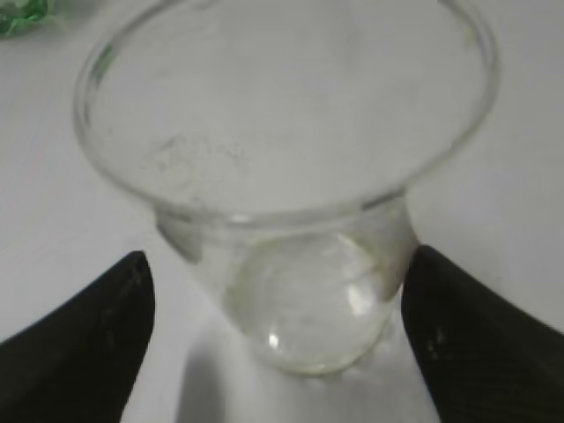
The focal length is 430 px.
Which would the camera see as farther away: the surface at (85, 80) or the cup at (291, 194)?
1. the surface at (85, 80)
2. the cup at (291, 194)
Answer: 1
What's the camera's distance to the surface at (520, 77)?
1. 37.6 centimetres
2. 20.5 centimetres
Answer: 2
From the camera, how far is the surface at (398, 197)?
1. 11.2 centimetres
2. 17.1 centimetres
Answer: 2
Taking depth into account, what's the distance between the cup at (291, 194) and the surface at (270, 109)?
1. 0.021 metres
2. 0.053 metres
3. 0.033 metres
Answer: 2
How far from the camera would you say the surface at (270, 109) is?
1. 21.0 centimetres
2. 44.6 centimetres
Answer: 1
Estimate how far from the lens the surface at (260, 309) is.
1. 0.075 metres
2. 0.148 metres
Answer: 2
